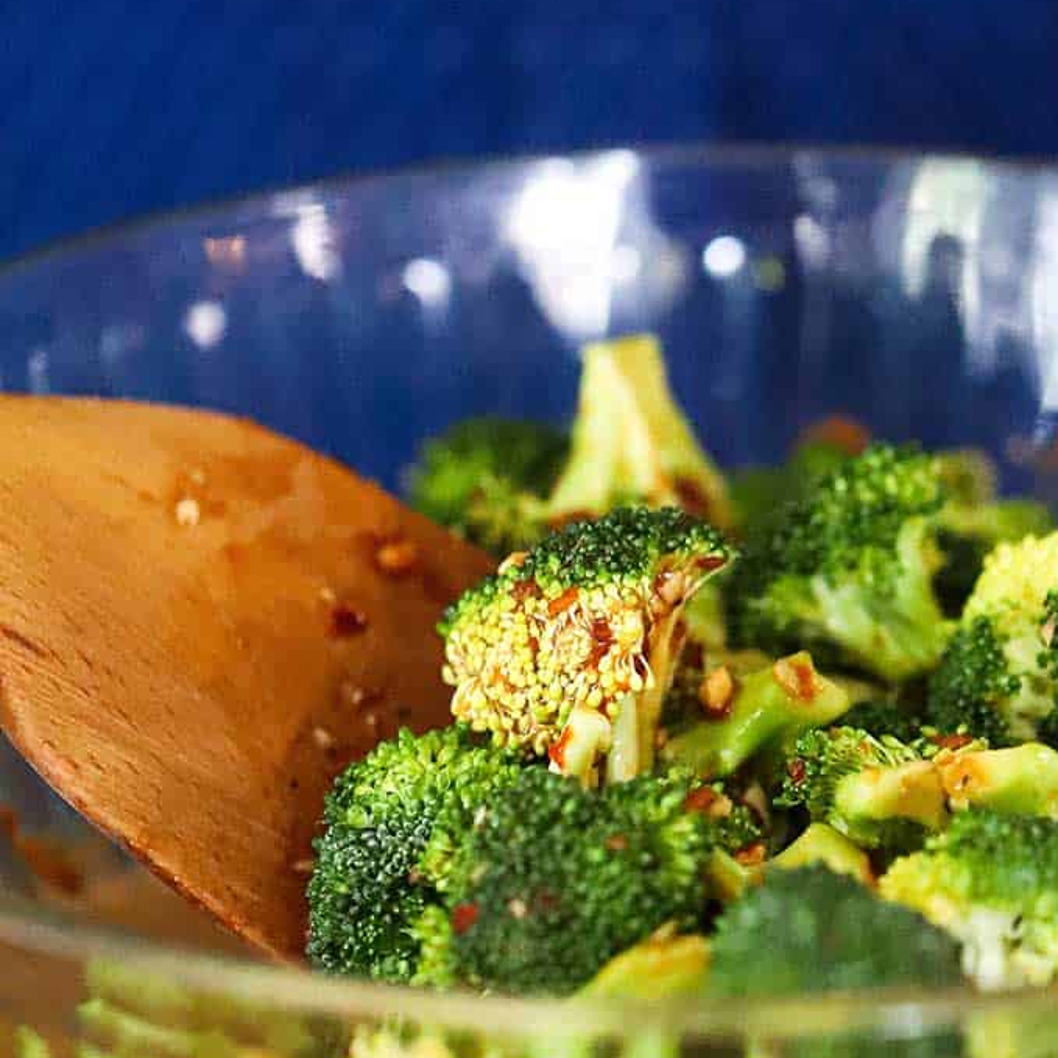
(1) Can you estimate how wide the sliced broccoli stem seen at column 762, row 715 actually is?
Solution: 1.0 centimetres.
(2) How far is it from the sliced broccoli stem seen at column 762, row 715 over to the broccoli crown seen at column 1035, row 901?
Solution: 8.9 centimetres.
